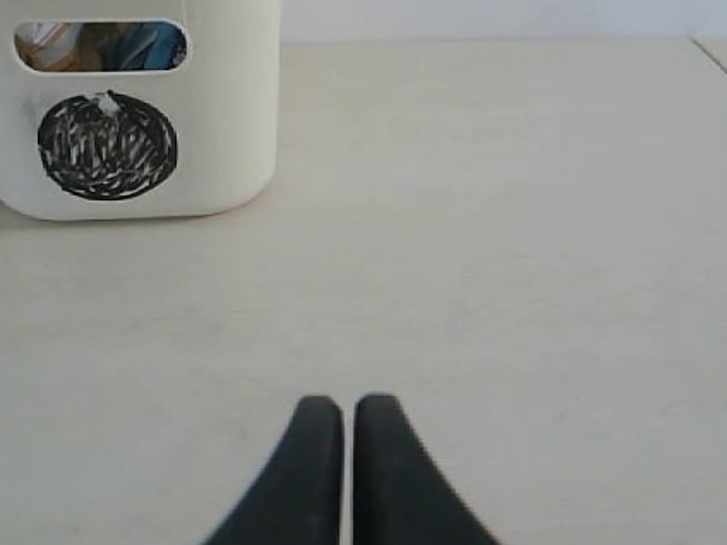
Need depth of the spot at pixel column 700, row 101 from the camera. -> About 60.6 centimeters.
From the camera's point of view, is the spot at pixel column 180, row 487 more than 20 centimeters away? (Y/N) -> Y.
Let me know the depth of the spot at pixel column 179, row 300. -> About 41.5 centimeters.
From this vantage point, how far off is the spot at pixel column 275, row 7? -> About 42.1 centimeters.
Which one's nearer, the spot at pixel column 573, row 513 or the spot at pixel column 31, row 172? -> The spot at pixel column 573, row 513.
